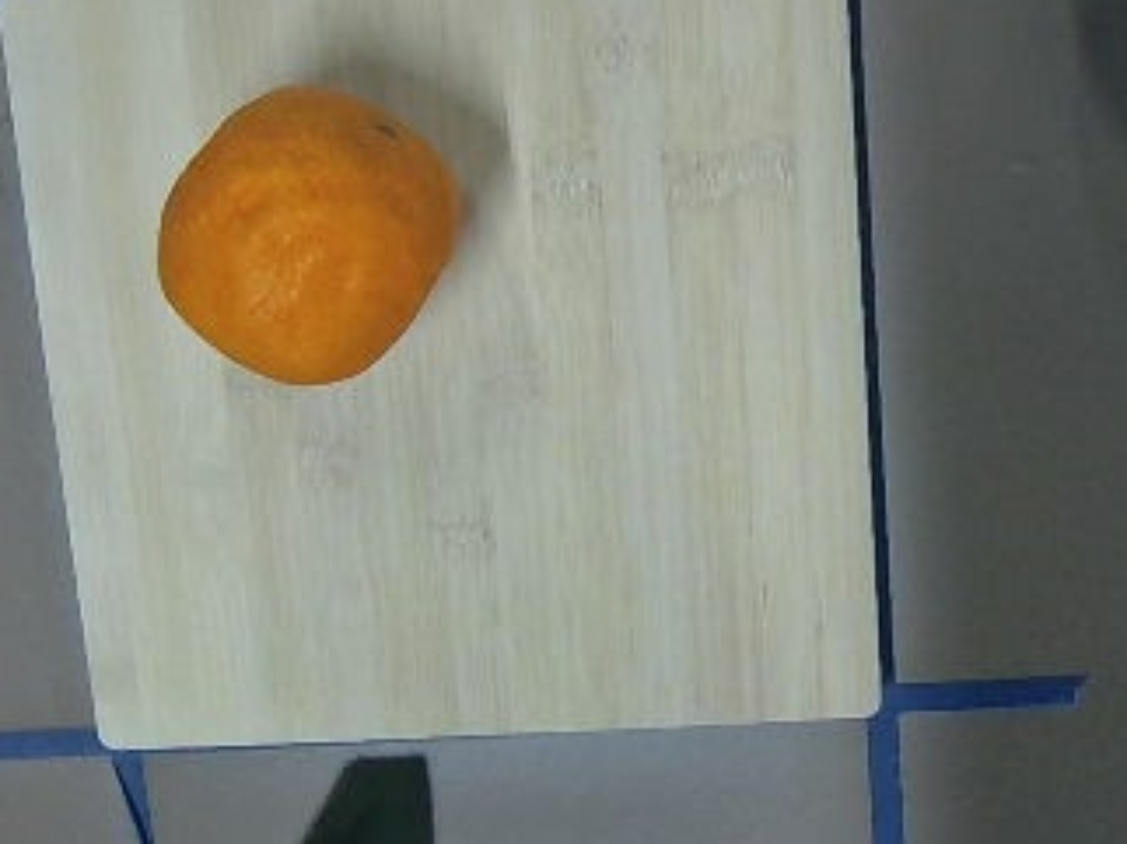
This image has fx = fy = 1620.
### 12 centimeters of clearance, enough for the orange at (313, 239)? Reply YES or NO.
YES

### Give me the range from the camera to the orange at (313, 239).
410 millimeters

